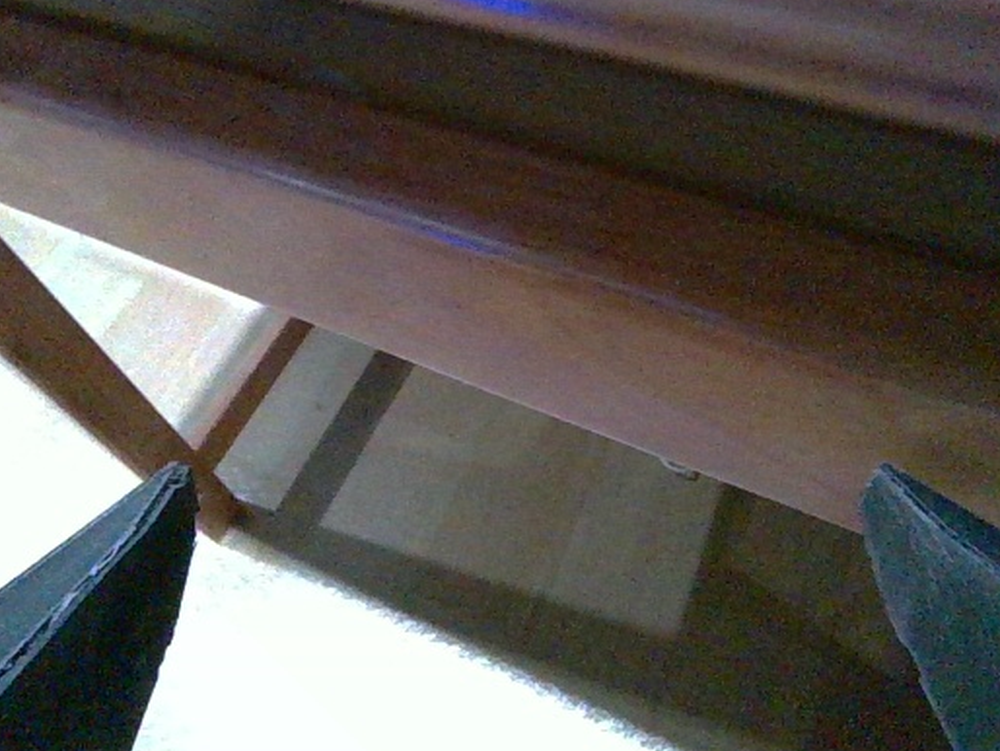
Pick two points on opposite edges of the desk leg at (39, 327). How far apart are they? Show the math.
Actual size ~ 5.2 cm
Endpoints: (10, 362), (61, 303)
Size in the image = sqrt((61 - 10)**2 + (362 - 303)**2) = 78 px
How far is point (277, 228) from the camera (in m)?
0.13
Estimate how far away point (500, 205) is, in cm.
11.2
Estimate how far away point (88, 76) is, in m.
0.14
